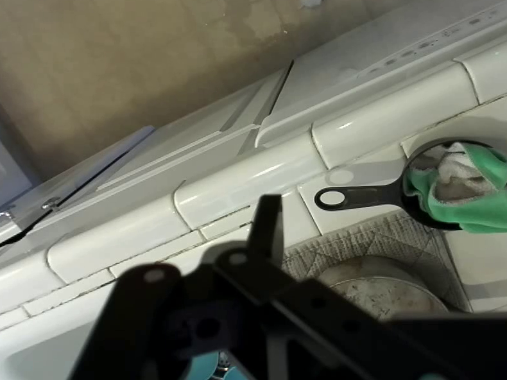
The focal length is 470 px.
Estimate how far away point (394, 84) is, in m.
0.464
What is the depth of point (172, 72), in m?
1.388
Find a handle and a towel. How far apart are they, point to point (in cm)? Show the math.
Handle: at (361, 196), depth ≈ 46.9 cm
Towel: at (458, 174), depth ≈ 45.8 cm
Gap across the image ≈ 9.6 cm
Depth gap = 46.9 - 45.8 = 1.1 cm
Distance = √(gap across the image² + depth gap²) = √(9.6² + 1.1²) = 9.7 cm
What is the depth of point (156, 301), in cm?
9.9
